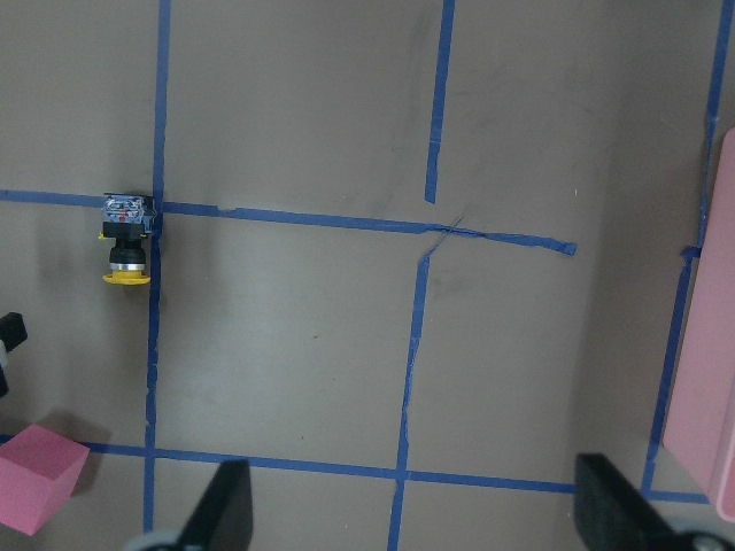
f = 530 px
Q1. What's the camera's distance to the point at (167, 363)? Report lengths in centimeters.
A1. 49.9cm.

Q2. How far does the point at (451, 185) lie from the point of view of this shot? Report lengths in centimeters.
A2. 47.2cm.

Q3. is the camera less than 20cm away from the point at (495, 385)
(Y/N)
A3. N.

